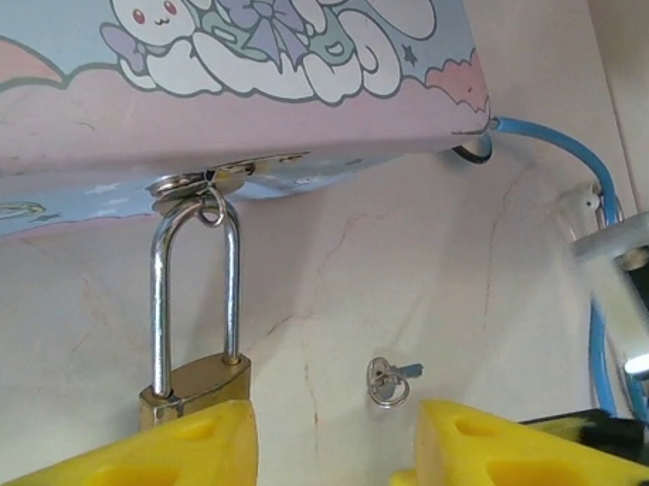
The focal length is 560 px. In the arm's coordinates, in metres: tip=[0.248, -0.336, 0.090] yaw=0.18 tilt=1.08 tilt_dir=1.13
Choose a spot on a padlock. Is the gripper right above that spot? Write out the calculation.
Padlock: pixel (196, 381)
Going straight down, the gripper lands at: (122, 429)
Gap right in the image ≈ 0.008 m
Gap up in the image ≈ 0.012 m
Image right, in the arm's axes = (cos(yaw), sin(yaw)) = (cos(0.18), sin(0.18)) = (0.984, 0.179)
Image up, in the arm's axes = (-sin(yaw), cos(yaw)) = (-0.179, 0.984)
Move = gap right × image right + gap up × image up = 0.008 × (0.984, 0.179) + 0.012 × (-0.179, 0.984) = (0.006, 0.013) m
Goal = tip + move = (0.248, -0.336) + (0.006, 0.013) = (0.254, -0.323) m
Length of the move = √(0.006² + 0.013²) = 0.014 m
Lined up (within 0.02 m)? 0.014 < 0.02, so yes
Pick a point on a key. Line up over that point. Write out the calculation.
Key: pixel (386, 381)
Going straight down, the gripper lands at: (122, 429)
Gap right in the image ≈ 0.105 m
Gap up in the image ≈ 0.017 m
Image right, in the arm's axes = (cos(yaw), sin(yaw)) = (cos(0.18), sin(0.18)) = (0.984, 0.179)
Image up, in the arm's axes = (-sin(yaw), cos(yaw)) = (-0.179, 0.984)
Move = gap right × image right + gap up × image up = 0.105 × (0.984, 0.179) + 0.017 × (-0.179, 0.984) = (0.100, 0.036) m
Goal = tip + move = (0.248, -0.336) + (0.100, 0.036) = (0.348, -0.300) m
Length of the move = √(0.100² + 0.036²) = 0.106 m
Already lined up (within 0.02 m)? 0.106 ≥ 0.02, so no
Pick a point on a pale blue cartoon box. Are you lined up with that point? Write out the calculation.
Pale blue cartoon box: pixel (298, 95)
Going straight down, the gripper lands at: (122, 429)
Gap right in the image ≈ -0.011 m (measured in the arm's xy plane; from this camera angle, the point appears right of the landing spot)
Gap up in the image ≈ 0.060 m
Image right, in the arm's axes = (cos(yaw), sin(yaw)) = (cos(0.18), sin(0.18)) = (0.984, 0.179)
Image up, in the arm's axes = (-sin(yaw), cos(yaw)) = (-0.179, 0.984)
Move = gap right × image right + gap up × image up = -0.011 × (0.984, 0.179) + 0.060 × (-0.179, 0.984) = (-0.022, 0.057) m
Goal = tip + move = (0.248, -0.336) + (-0.022, 0.057) = (0.226, -0.279) m
Length of the move = √((-0.022)² + 0.057²) = 0.061 m
Lined up (within 0.02 m)? 0.061 ≥ 0.02, so no
